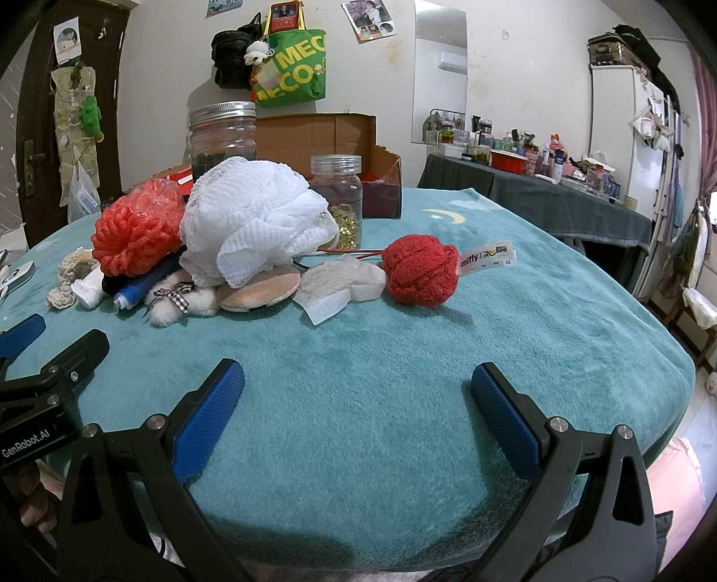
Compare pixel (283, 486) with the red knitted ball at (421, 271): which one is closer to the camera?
pixel (283, 486)
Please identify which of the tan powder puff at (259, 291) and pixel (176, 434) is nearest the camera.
pixel (176, 434)
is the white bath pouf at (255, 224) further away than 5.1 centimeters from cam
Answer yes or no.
Yes.
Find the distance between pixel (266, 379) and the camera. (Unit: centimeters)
10.6
